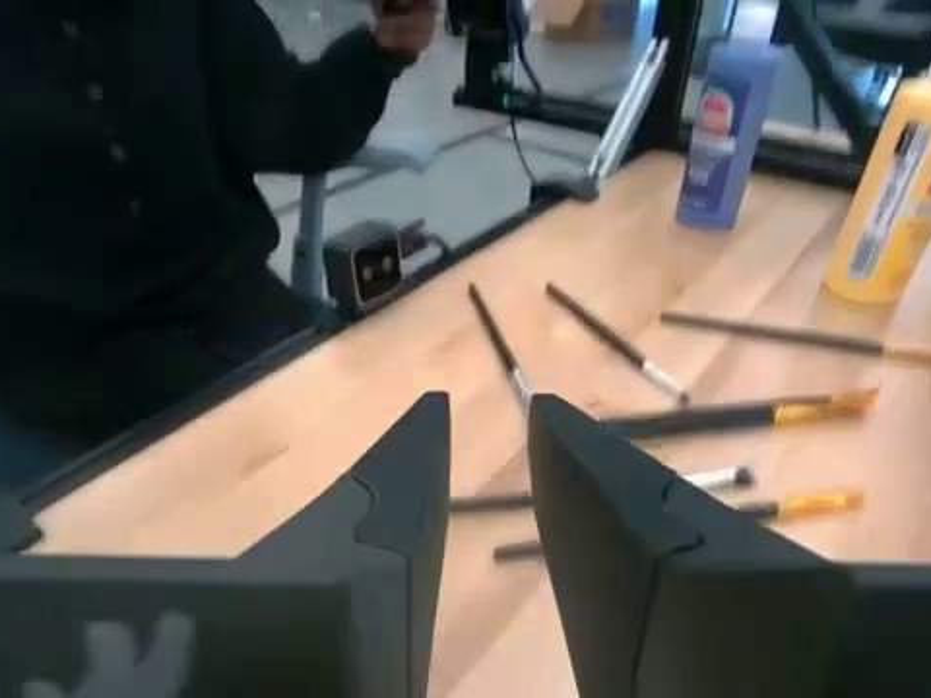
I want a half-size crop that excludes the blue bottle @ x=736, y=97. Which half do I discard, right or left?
right

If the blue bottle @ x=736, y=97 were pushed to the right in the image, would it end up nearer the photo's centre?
no

